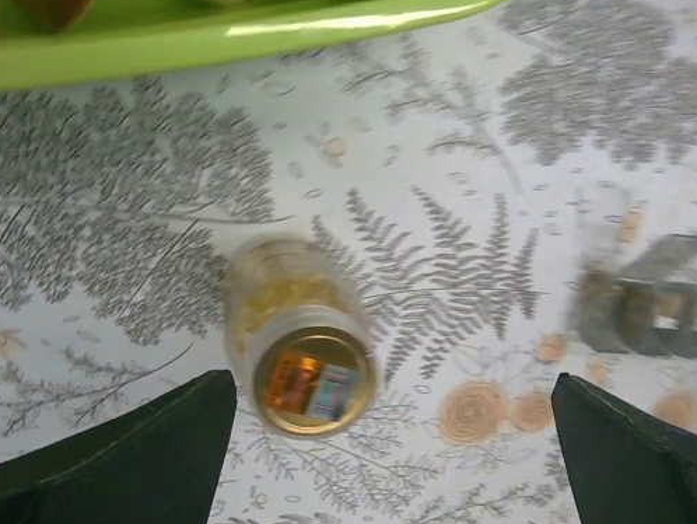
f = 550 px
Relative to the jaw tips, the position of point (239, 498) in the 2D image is lower.
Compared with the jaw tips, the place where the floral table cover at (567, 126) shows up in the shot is higher.
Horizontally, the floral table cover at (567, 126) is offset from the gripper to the right.
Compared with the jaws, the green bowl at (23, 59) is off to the left.
